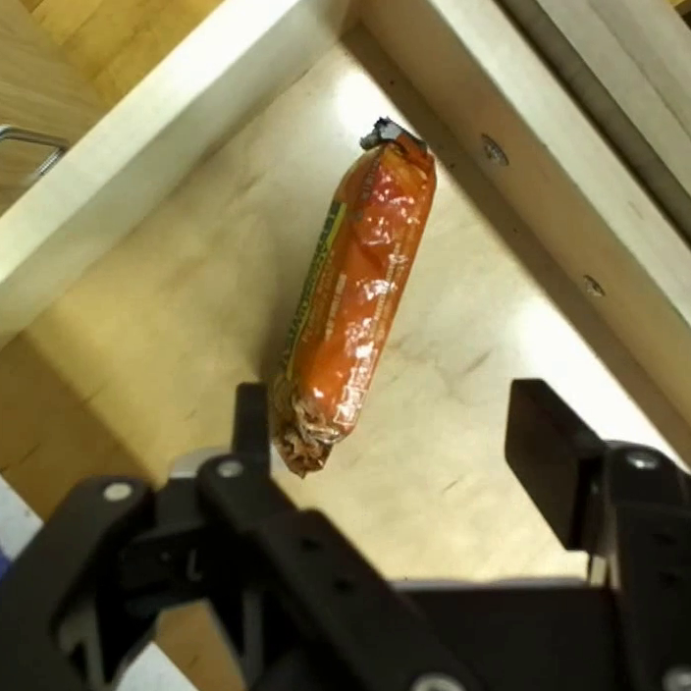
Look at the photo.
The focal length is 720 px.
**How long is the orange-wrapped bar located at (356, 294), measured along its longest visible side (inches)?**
The estimate for the length of the orange-wrapped bar located at (356, 294) is 4.8 inches.

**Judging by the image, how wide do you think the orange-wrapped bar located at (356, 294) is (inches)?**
The true width of the orange-wrapped bar located at (356, 294) is 1.3 inches.

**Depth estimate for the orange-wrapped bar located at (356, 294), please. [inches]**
From the viewpoint of this photo, the orange-wrapped bar located at (356, 294) is 9.1 inches away.

